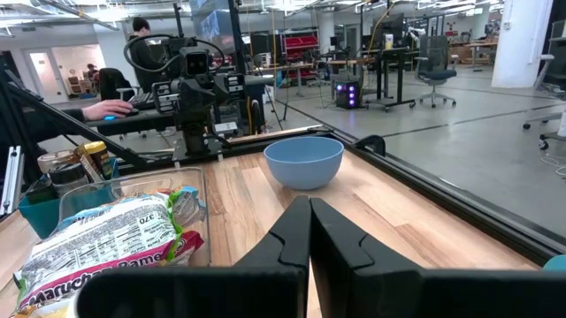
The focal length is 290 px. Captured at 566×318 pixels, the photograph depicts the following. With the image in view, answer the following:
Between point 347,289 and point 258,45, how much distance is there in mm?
5570

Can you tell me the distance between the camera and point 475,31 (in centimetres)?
506.9

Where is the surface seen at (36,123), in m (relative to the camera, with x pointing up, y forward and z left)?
(0.085, 0.653, 0.565)

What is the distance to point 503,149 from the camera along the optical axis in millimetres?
2872

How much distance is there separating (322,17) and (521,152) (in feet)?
12.814

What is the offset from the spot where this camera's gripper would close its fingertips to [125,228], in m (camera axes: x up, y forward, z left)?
(-0.040, 0.137, 0.146)

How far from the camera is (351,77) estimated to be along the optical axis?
16.716 feet

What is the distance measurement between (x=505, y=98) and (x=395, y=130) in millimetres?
2504

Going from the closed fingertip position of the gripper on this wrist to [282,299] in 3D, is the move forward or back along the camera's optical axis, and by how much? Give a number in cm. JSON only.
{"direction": "back", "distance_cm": 7.4}

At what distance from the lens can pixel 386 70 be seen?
4722mm

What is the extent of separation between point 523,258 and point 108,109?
1.234 m

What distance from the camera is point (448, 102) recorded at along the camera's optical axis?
484.6 centimetres

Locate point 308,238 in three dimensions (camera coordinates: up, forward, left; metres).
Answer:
(-0.019, 0.071, -0.006)

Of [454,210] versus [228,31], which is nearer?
[454,210]

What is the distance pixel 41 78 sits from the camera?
173.60 inches

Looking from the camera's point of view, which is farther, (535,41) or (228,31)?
(535,41)

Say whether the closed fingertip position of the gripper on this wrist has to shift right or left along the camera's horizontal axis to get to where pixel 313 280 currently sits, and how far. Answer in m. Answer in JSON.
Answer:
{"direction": "right", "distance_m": 0.024}

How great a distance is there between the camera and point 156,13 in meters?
4.453

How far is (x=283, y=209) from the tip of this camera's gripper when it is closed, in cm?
37.5

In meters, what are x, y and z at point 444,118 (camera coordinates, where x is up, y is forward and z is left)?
(0.584, 4.021, -2.272)

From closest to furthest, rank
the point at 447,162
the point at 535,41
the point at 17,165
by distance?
the point at 17,165, the point at 447,162, the point at 535,41

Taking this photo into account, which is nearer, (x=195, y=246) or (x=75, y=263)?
(x=75, y=263)

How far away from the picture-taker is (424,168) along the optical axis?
8.741 feet

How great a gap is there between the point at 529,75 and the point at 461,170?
344.1 cm

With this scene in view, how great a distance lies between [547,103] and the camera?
423.8 cm

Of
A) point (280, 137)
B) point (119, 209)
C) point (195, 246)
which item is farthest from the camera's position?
point (280, 137)

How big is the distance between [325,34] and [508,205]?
4375 mm
